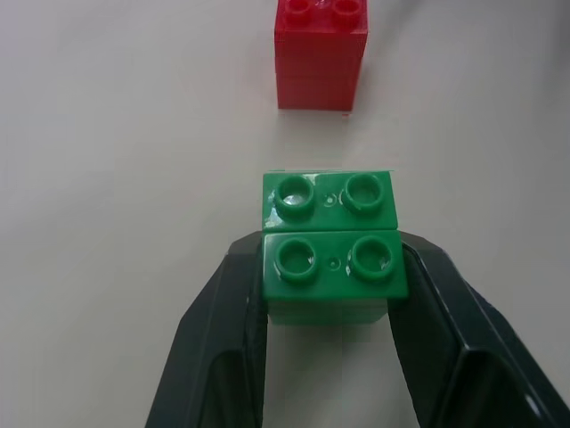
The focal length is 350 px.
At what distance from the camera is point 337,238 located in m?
0.079

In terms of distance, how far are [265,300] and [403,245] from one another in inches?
1.35

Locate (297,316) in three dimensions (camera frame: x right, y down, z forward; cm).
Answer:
(0.3, 2.6, 9.0)

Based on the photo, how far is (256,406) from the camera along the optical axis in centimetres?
6.6

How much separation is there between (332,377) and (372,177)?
0.172 feet

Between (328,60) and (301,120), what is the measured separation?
27mm

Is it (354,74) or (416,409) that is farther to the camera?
(354,74)

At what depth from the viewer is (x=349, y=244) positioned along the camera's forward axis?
0.258 ft

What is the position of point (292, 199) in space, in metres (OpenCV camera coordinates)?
(0.002, -0.004, 0.087)

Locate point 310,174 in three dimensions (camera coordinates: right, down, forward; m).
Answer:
(0.006, -0.010, 0.087)

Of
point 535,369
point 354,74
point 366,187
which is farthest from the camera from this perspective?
point 354,74

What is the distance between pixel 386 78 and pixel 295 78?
4.3 centimetres

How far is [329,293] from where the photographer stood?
0.074m

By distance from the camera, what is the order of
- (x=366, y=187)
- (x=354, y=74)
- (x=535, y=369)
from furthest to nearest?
(x=354, y=74) → (x=366, y=187) → (x=535, y=369)

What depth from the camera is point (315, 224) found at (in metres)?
0.082

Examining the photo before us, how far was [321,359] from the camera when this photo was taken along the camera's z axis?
0.308 feet

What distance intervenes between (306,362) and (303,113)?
0.096m

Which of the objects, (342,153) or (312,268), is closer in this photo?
(312,268)

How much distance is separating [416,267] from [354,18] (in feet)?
0.281

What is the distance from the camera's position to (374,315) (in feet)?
0.299

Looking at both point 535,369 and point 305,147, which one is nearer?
point 535,369

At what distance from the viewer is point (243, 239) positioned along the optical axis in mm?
89

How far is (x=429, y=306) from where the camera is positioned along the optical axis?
6.6 centimetres
